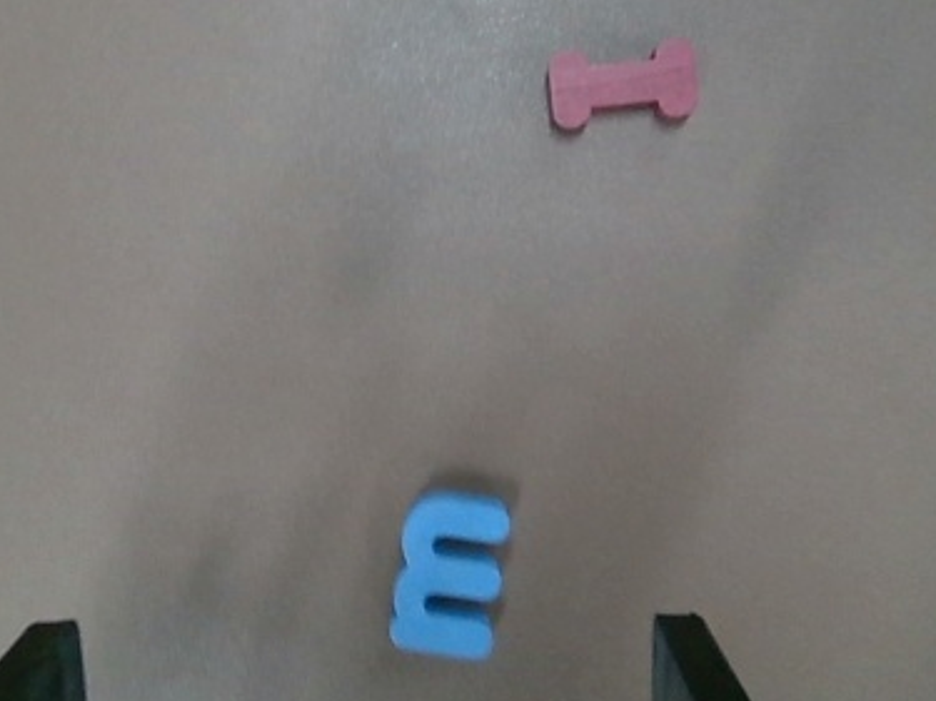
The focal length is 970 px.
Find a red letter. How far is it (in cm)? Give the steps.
Location: (622, 86)
Edges: (547, 93), (696, 79)
Size in the image = sqrt((696 - 547)^2 + (93 - 79)^2) = 150 px
Actual size ≈ 3.3 cm
Distance from the camera = focal length * actual size / size in the image = 970 * 3.3 / 150 = 21.3 cm
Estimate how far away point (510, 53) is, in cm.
21.9
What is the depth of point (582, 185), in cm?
22.1
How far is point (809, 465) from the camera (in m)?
0.23
